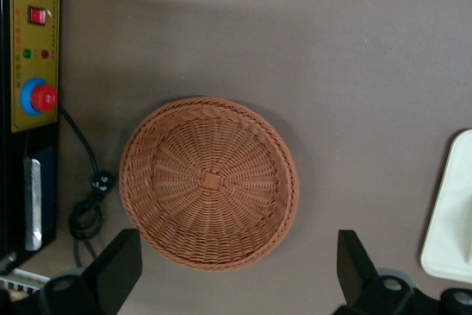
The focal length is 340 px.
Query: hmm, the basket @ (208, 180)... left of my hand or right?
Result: Hmm, left.
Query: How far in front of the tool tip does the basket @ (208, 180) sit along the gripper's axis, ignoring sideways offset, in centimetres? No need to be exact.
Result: 40 cm or so.
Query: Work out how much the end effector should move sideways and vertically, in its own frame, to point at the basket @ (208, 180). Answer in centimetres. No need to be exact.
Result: Move 8 cm to the left and 11 cm down.
